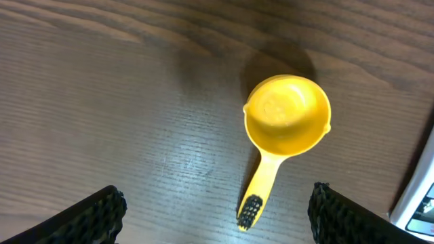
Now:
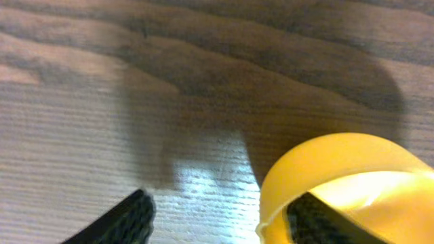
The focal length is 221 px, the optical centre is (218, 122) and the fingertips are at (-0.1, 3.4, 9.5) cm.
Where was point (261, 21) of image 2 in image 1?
[252, 25]
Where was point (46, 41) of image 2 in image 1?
[152, 24]
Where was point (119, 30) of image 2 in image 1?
[187, 23]
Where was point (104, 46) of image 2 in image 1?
[180, 29]
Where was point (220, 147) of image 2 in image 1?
[227, 85]
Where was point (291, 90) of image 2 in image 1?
[263, 59]
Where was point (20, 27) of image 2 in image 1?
[142, 17]
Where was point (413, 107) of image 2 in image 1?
[320, 73]
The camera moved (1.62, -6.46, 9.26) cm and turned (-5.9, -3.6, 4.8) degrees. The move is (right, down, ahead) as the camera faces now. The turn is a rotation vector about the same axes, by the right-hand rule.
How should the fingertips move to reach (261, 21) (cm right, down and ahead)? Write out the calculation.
In image 1: (252, 25)
Lens distortion: small
With the camera's turn undone = (252, 25) rotated by (5.9, 3.6, -4.8) degrees = (259, -8)
Shift in y = -8 - 21 = -29 px
Pixels from centre = -8 - 122 = -130 px
Depth = (focal length * move down - pixels from centre * move ahead) / shift = (221 * (-6.46) - (-130) * 9.26) / (-29) = (-1427.66 - (-1203.8)) / (-29) = -223.86 / (-29) = 7.7 cm
Right of the camera = (x - centre x) * depth / focal length = (261 - 218) * 7.7 / 221 = 1.5 cm
Down from the camera = (y - centre y) * depth / focal length = (21 - 122) * 7.7 / 221 = -3.5 cm
From the fingertips = (right, down, depth) - fingertips = (1.5, -3.5, 7.7) - (-0.1, 3.4, 9.5) = (1.6, -6.9, -1.8) cm
Between the fingers? no
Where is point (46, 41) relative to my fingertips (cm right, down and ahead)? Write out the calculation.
In image 1: (152, 24)
Lens distortion: small
With the camera's turn undone = (152, 24) rotated by (5.9, 3.6, -4.8) degrees = (155, 3)
Shift in x = 155 - 46 = 109 px
Pixels from centre = 155 - 218 = -63 px
Depth = (focal length * move right - pixels from centre * move ahead) / shift = (221 * 1.62 - (-63) * 9.26) / 109 = (358.02 - (-583.38)) / 109 = 941.4 / 109 = 8.6 cm
Right of the camera = (x - centre x) * depth / focal length = (46 - 218) * 8.6 / 221 = -6.7 cm
Down from the camera = (y - centre y) * depth / focal length = (41 - 122) * 8.6 / 221 = -3.2 cm
From the fingertips = (right, down, depth) - fingertips = (-6.7, -3.2, 8.6) - (-0.1, 3.4, 9.5) = (-6.6, -6.6, -0.9) cm
Between the fingers? no
